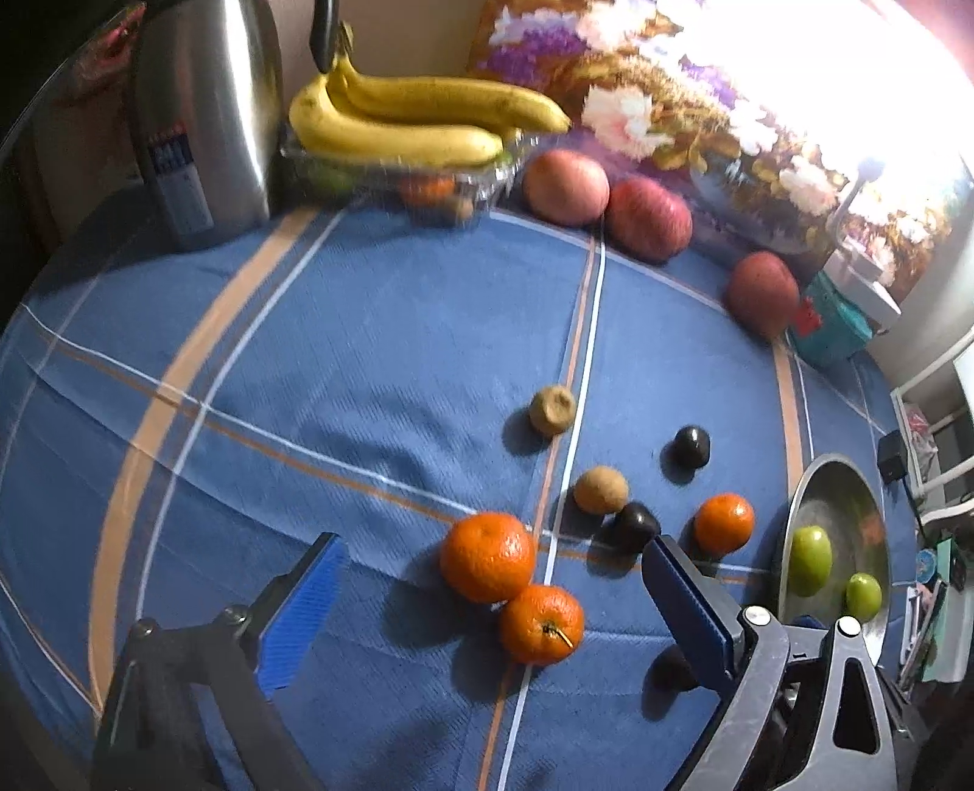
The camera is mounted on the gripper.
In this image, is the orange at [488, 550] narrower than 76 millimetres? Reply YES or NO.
YES
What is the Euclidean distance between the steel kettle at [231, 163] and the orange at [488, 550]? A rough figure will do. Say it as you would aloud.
two hundred ninety-eight millimetres
